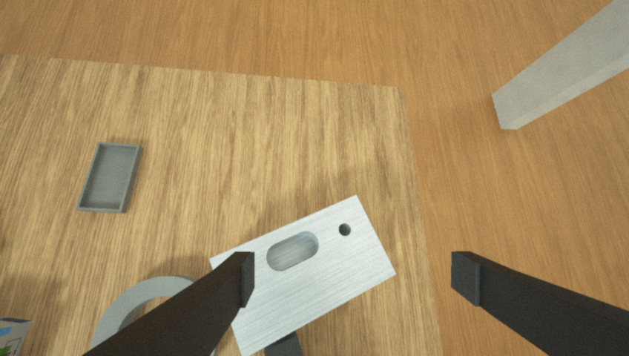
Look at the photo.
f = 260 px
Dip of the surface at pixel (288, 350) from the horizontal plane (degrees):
0°
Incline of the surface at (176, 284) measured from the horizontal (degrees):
0°
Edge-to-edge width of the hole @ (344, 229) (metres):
0.013 m
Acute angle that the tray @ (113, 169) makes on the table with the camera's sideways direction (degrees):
88°
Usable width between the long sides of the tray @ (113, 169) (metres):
0.042 m
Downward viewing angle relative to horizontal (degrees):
70°
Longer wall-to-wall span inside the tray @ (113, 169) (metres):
0.079 m
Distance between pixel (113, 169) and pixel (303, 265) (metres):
0.265 m
